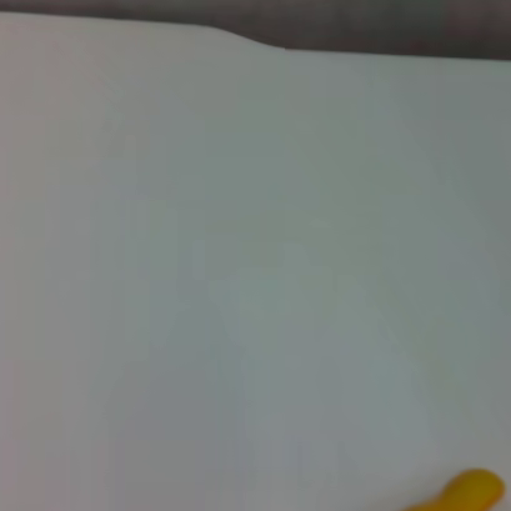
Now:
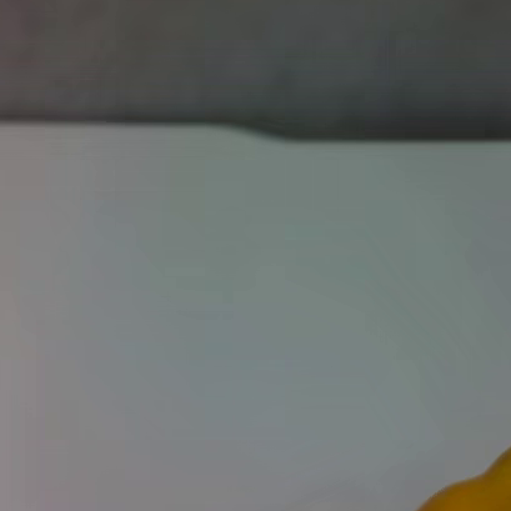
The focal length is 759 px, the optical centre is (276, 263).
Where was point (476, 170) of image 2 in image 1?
[487, 83]
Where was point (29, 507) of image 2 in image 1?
[52, 400]
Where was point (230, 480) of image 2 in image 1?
[243, 384]
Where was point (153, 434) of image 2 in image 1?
[168, 335]
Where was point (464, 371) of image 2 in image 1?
[465, 290]
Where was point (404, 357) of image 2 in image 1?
[408, 274]
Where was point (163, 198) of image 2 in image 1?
[172, 92]
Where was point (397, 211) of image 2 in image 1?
[407, 122]
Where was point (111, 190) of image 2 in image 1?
[119, 80]
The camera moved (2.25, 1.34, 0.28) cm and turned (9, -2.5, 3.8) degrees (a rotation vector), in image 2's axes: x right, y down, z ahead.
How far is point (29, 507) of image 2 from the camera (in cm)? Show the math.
Match in image 1: (52, 400)
Lens distortion: small
With the camera's turn undone = (52, 400) rotated by (-9, 2.5, -3.8) degrees = (93, 539)
Shift in x = 93 - 29 = 64 px
Pixels from centre = 93 - 276 = -183 px
Depth = (focal length * move right - pixels from centre * move ahead) / shift = (759 * 2.25 - (-183) * 0.28) / 64 = (1707.75 - (-51.24)) / 64 = 1758.99 / 64 = 27.5 cm
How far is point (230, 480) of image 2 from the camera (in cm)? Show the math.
Match in image 1: (243, 384)
Lens distortion: small
With the camera's turn undone = (243, 384) rotated by (-9, 2.5, -3.8) degrees = (288, 511)
Shift in x = 288 - 230 = 58 px
Pixels from centre = 288 - 276 = 12 px
Depth = (focal length * move right - pixels from centre * move ahead) / shift = (759 * 2.25 - 12 * 0.28) / 58 = (1707.75 - 3.36) / 58 = 1704.39 / 58 = 29.4 cm
